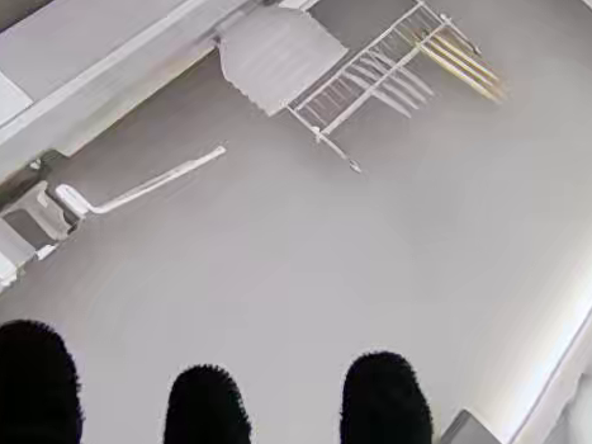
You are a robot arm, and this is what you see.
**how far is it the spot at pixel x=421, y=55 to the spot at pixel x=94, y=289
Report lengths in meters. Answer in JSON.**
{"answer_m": 0.362}

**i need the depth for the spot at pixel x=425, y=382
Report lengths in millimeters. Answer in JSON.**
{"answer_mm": 508}

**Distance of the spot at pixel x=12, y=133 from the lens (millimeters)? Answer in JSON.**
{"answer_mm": 471}

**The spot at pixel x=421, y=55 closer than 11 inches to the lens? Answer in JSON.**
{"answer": false}

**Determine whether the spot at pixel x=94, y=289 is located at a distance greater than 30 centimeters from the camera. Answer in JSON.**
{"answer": true}

